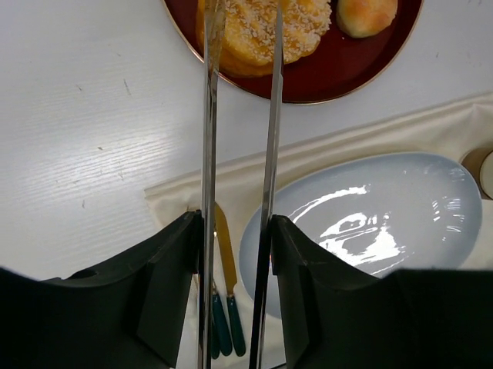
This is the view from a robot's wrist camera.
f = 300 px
Lateral offset, tool tip to the round dark-red plate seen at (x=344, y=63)?
[A] 0.118 metres right
[B] 0.118 metres left
-> A
After a 0.1 metres push forward along its pointing axis, is the end effector still shy of the round dark-red plate?
[A] No
[B] Yes
-> B
Tell me the along-axis distance from the gripper's tips to the bread seen at (x=362, y=18).
[A] 0.174 metres
[B] 0.379 metres
[C] 0.256 metres
-> C
